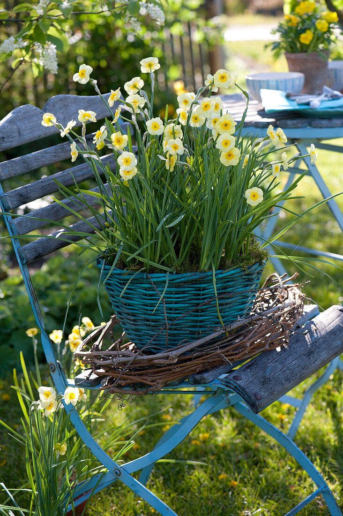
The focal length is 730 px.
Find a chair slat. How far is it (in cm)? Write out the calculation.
Position in the image: (50, 214)
Edges: (11, 230), (108, 190)
Size in the image = sqrt((108 - 11)**2 + (230 - 190)**2) = 105 px
Real size ~ 20.0 cm
Depth = focal length * real size / size in the image = 730 * 20.0 / 105 = 139.0 cm
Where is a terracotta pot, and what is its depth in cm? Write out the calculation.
Position in the image: (310, 69)
Edges: (296, 52), (323, 86)
Size in the image = sqrt((323 - 296)**2 + (86 - 52)**2) = 43 px
Real size ~ 10.5 cm
Depth = focal length * real size / size in the image = 730 * 10.5 / 43 = 178.3 cm
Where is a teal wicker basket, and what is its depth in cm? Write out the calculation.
Position in the image: (179, 303)
Edges: (114, 309), (255, 295)
Size in the image = sqrt((255 - 114)**2 + (309 - 295)**2) = 142 px
Real size ~ 24.5 cm
Depth = focal length * real size / size in the image = 730 * 24.5 / 142 = 126.0 cm
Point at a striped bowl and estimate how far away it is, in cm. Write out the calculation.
Position in the image: (275, 82)
Edges: (246, 85), (304, 80)
Size in the image = sqrt((304 - 246)**2 + (85 - 80)**2) = 58 px
Real size ~ 13.7 cm
Depth = focal length * real size / size in the image = 730 * 13.7 / 58 = 172.4 cm
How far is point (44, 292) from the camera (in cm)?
225.4
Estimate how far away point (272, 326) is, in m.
1.31
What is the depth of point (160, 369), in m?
1.24
